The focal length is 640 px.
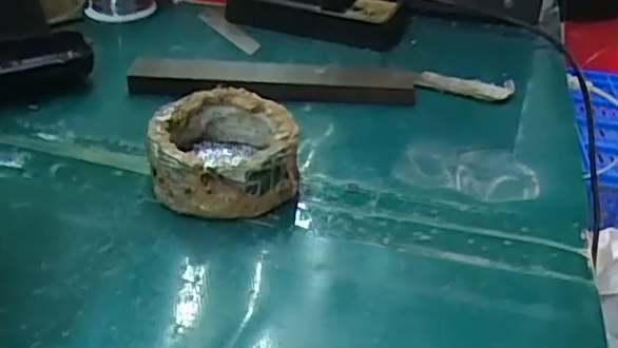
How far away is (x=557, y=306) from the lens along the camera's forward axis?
12.45 inches

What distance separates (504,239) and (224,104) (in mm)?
186

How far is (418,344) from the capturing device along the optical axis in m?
0.298

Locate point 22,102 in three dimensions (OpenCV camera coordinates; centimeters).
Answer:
(-19.8, -4.9, 44.5)

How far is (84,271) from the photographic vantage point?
0.325 metres

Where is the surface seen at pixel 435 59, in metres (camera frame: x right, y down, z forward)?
(0.110, -0.100, 0.559)

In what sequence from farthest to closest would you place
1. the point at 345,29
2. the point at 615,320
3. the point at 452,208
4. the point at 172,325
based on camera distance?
1. the point at 615,320
2. the point at 345,29
3. the point at 452,208
4. the point at 172,325

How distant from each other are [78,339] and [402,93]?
0.280 meters

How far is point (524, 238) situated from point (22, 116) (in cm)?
33.2

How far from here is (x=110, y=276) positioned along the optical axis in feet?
1.062

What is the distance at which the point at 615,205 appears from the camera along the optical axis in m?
0.971

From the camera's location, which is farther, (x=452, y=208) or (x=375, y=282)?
(x=452, y=208)

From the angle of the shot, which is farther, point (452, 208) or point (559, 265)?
point (452, 208)

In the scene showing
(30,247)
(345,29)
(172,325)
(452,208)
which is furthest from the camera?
(345,29)

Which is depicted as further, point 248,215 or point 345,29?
point 345,29

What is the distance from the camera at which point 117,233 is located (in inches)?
13.67

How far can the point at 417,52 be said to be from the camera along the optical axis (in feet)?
1.798

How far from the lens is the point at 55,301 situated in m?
0.307

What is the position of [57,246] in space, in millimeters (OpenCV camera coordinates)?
(-132, 38, 337)

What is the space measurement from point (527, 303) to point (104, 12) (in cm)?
42.8

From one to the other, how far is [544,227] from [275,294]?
16.0 centimetres

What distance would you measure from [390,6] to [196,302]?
0.350m

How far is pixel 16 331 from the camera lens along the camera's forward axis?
0.292 m
